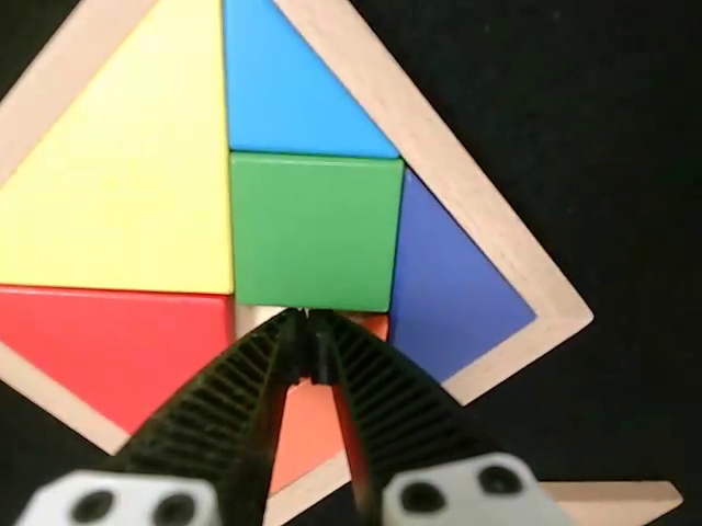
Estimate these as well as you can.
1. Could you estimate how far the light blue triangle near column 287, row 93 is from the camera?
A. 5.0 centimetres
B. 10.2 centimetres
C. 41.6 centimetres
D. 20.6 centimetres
B.
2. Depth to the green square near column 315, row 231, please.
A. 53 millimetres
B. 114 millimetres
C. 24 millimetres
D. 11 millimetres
B.
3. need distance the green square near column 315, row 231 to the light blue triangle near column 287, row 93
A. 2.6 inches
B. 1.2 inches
B.
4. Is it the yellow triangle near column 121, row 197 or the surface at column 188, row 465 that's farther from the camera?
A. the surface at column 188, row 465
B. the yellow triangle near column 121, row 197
B.
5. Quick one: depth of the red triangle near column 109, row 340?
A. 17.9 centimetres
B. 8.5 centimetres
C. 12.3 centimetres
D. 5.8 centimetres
C.
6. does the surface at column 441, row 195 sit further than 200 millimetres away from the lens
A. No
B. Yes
A.
